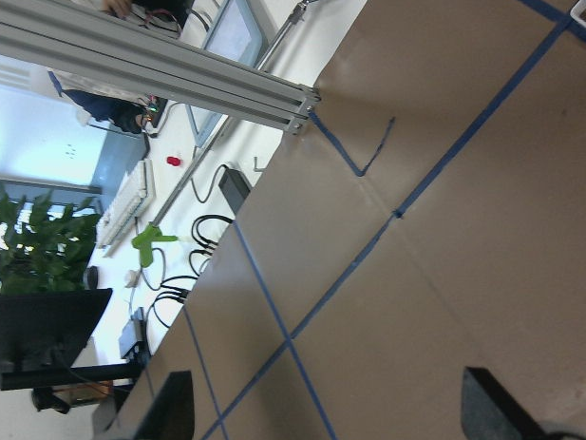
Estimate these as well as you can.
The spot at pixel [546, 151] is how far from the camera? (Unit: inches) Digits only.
15.1
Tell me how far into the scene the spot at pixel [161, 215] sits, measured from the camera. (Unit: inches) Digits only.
39.0
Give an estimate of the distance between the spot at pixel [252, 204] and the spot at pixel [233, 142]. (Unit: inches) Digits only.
10.0
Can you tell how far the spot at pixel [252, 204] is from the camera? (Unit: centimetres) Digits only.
72.3
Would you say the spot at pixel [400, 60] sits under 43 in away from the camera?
Yes.
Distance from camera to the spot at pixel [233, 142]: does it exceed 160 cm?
No.
